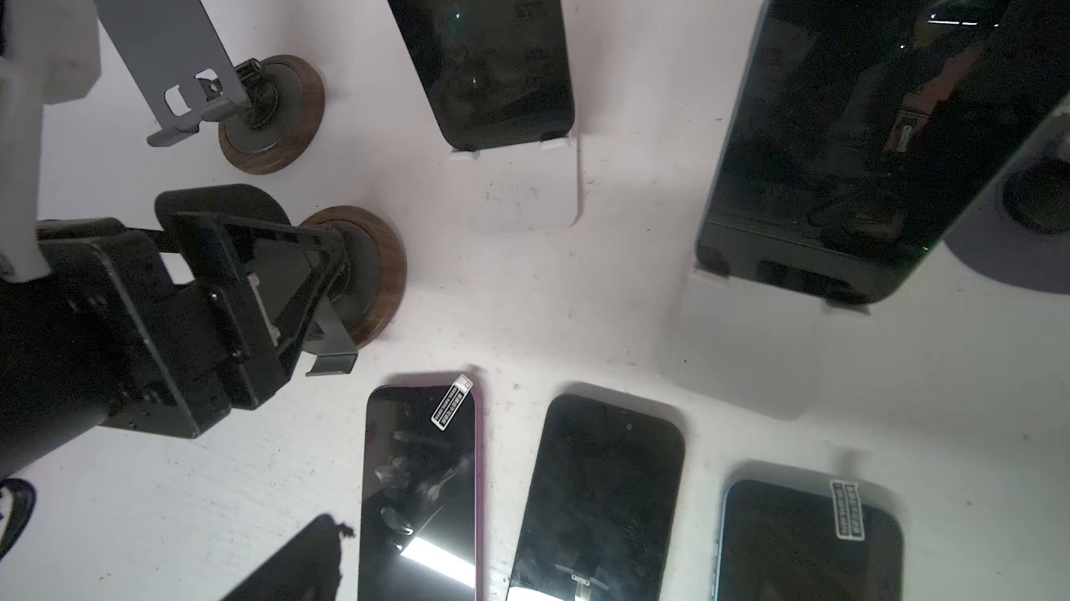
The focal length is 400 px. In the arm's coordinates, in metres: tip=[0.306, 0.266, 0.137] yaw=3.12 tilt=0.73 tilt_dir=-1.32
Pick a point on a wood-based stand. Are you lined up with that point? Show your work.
Wood-based stand: at (373, 249)
Going straight down, the gripper lands at: (595, 469)
Offset right in the picture ≈ -0.135 m
Offset up in the picture ≈ 0.119 m
Picture right, in the arm's axes = (cos(yaw), sin(yaw)) = (cos(3.12), sin(3.12)) = (-1.000, 0.022)
Picture up, in the arm's axes = (-sin(yaw), cos(yaw)) = (-0.022, -1.000)
Move = offset right · picture right + offset up · picture up = -0.135 · (-1.000, 0.022) + 0.119 · (-0.022, -1.000) = (0.132, -0.122) m
Target = tip + move = (0.306, 0.266) + (0.132, -0.122) = (0.438, 0.144) m
Distance to move = √(0.132² + (-0.122)²) = 0.180 m
Lined up (within 0.02 m)? 0.180 ≥ 0.02, so no
